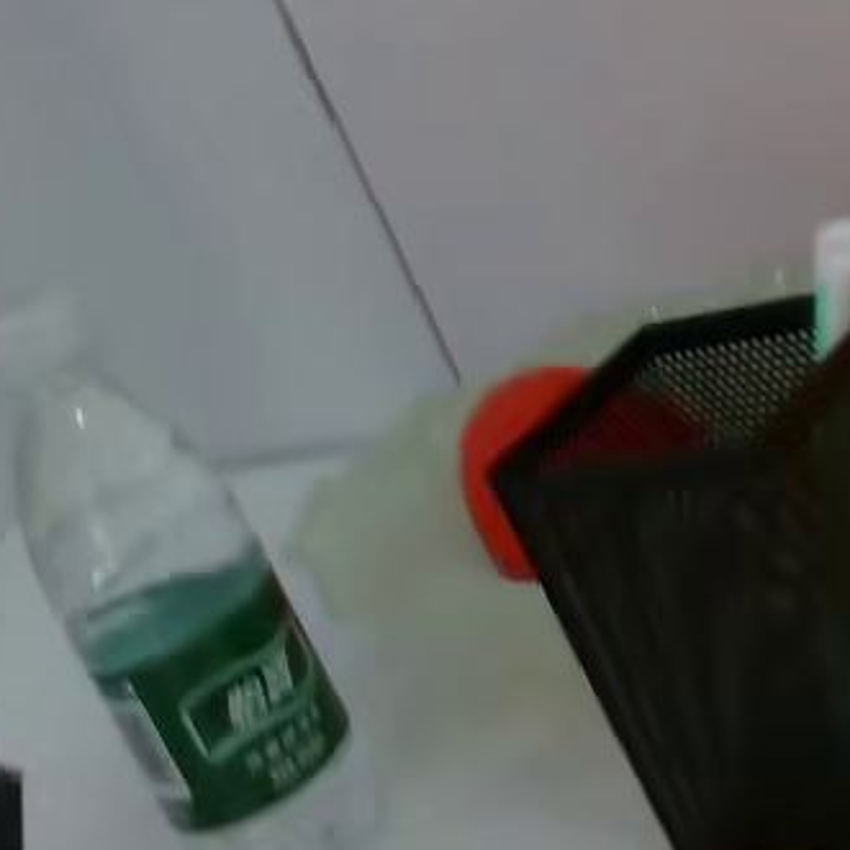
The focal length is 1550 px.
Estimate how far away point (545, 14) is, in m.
0.61
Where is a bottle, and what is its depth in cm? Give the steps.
Position in the image: (155, 571)
Edges: (75, 648), (260, 548)
Span in the image = √((260 - 75)² + (648 - 548)²) = 210 px
Physical span ≈ 5.7 cm
Distance = focal length × physical span / span in the image = 1550 × 5.7 / 210 = 42.1 cm
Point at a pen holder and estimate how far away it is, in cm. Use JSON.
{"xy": [787, 584], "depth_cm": 30.6}
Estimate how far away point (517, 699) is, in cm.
48.6
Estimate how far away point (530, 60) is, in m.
0.63
